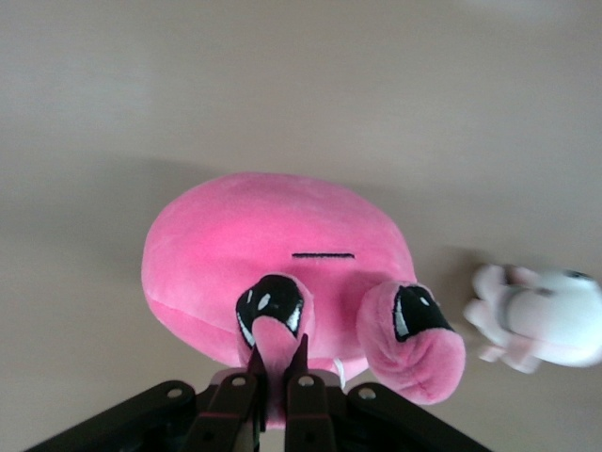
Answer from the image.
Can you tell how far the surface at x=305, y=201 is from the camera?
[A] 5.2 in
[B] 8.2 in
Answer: B
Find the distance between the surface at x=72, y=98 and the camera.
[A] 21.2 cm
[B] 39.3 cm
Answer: B
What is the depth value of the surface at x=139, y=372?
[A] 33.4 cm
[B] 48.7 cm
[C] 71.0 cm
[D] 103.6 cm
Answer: B
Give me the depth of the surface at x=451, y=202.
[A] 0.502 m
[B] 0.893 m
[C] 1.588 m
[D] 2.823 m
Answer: A
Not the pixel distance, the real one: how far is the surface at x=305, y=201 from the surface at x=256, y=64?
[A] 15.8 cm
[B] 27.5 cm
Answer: B
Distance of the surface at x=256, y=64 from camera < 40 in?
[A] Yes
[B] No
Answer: A
